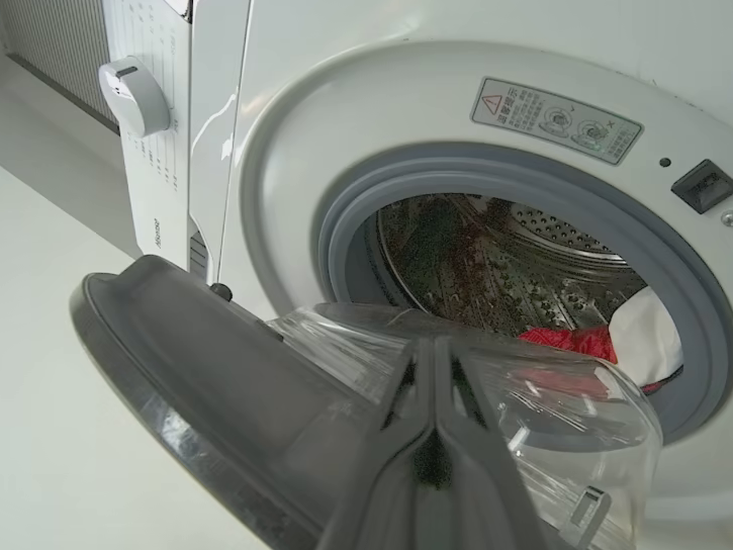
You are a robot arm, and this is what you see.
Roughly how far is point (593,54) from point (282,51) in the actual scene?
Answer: Around 15.5 centimetres.
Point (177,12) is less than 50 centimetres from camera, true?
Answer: Yep.
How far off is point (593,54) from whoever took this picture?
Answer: Around 17.9 centimetres.
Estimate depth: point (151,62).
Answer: Around 33.2 centimetres.
